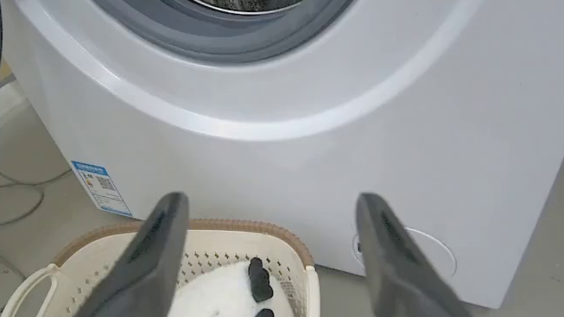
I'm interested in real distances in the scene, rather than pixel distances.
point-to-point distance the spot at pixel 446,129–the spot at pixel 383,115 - 52 mm.
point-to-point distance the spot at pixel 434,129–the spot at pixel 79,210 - 658 mm.
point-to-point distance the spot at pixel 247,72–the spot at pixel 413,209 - 215 mm.
